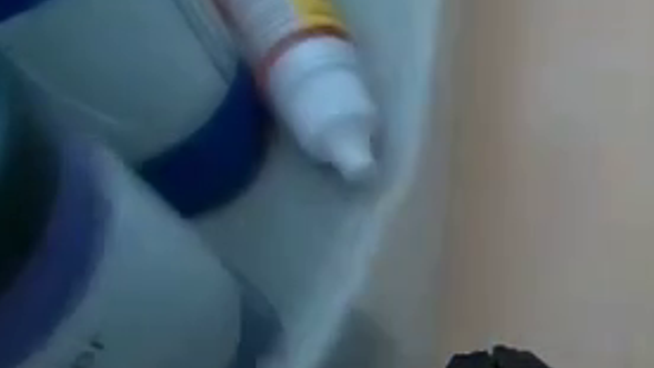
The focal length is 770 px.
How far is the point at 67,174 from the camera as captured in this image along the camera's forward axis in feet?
0.308

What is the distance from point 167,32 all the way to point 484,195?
0.063m

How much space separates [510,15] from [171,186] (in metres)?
0.077

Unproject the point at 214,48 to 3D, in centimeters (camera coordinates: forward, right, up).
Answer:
(14.2, -2.0, 2.4)

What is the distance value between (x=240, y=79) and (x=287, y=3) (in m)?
0.018

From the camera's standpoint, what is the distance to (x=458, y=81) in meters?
0.156

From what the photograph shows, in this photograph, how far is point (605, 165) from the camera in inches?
5.49

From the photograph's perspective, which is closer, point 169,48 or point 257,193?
point 169,48

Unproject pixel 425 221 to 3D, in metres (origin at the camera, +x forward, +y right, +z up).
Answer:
(0.142, 0.019, -0.007)

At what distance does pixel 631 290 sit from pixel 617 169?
0.078ft

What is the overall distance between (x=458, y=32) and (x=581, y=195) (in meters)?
0.045

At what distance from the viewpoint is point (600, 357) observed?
4.90 inches

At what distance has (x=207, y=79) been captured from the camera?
0.142 m

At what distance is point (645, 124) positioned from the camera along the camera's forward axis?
141mm

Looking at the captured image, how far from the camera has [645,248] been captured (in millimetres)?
130

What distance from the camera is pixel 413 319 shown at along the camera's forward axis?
0.136 metres

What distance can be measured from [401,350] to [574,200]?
0.042 m

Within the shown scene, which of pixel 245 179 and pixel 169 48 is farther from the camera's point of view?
pixel 245 179

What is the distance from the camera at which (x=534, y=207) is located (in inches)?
5.49

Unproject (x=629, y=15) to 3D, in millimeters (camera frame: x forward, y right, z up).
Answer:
(153, 62, 34)
